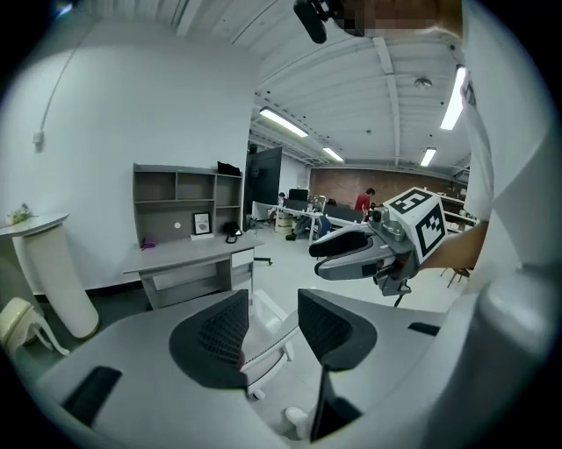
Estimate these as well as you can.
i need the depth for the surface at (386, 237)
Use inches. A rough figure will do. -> 6
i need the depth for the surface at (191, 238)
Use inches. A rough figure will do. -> 40
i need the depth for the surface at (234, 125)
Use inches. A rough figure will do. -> 43
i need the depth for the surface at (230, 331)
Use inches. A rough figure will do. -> 3
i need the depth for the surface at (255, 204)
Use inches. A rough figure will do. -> 183
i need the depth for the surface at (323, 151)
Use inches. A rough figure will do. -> 171
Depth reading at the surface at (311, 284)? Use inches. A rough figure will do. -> 68
